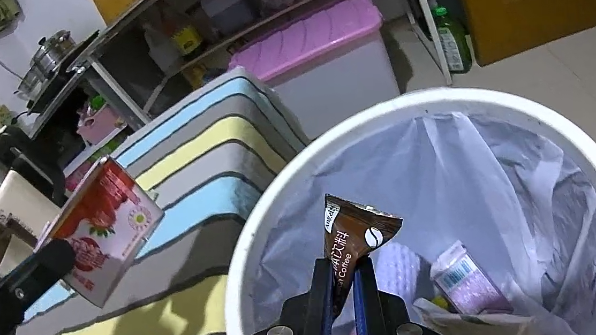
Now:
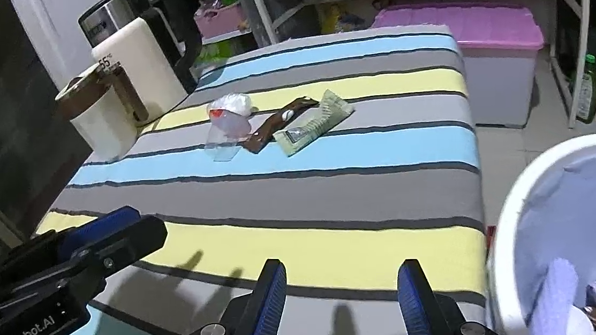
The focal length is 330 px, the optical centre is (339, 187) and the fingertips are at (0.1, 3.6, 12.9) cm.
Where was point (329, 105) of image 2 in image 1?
[139, 199]
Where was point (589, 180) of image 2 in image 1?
[360, 169]
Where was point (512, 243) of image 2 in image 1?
[239, 281]
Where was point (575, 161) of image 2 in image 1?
[325, 161]
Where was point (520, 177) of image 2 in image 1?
[255, 210]
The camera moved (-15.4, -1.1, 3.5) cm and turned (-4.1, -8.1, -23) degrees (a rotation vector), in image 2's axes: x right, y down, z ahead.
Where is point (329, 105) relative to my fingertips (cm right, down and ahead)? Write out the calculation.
In image 1: (139, 199)
Lens distortion: too large to triangulate
Estimated depth ≈ 30.5 cm
Right of the camera = (x − centre x) × depth ÷ focal length = (329 − 339) × 30.5 ÷ 330 = -0.9 cm
Down from the camera = (y − centre y) × depth ÷ focal length = (105 − 187) × 30.5 ÷ 330 = -7.6 cm
Offset = (right, down, depth) − fingertips = (-0.9, -7.6, 30.5) − (0.1, 3.6, 12.9) = (-1.0, -11.2, 17.6) cm
Would closing now pinch that exact spot? no
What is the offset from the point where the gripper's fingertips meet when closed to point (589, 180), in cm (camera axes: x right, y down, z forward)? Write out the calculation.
In image 1: (360, 169)
Lens distortion: too large to triangulate
Estimated depth ≈ 21.9 cm
Right of the camera ≈ 21.1 cm
Down from the camera ≈ -0.6 cm
Offset = (right, down, depth) − fingertips = (21.1, -0.6, 21.9) − (0.1, 3.6, 12.9) = (21.0, -4.2, 9.0) cm
Would closing now pinch that exact spot? no
